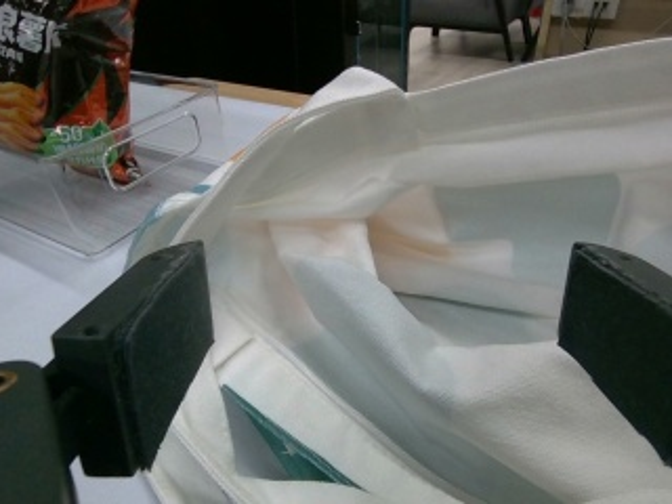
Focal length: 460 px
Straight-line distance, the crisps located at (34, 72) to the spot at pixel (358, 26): 54.8 in.
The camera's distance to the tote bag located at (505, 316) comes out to 9.7 in.
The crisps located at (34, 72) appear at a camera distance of 14.2 in.
